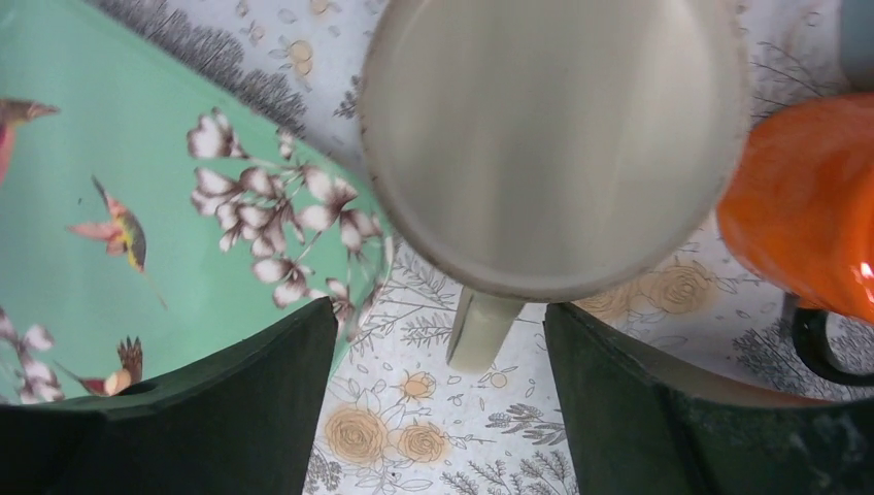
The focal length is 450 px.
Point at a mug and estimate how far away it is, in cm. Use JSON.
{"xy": [796, 205], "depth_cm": 15.9}
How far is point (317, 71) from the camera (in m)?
0.23
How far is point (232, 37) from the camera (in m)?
0.23
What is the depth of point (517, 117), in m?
0.12
